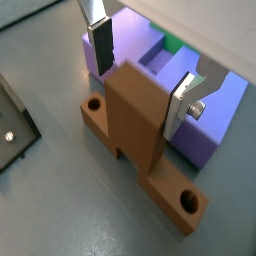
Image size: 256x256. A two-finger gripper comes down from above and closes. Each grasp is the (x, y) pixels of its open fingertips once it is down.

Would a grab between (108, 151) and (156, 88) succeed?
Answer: Yes

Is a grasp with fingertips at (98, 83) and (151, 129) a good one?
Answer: No

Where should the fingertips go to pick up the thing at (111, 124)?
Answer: [[123, 164], [165, 98]]

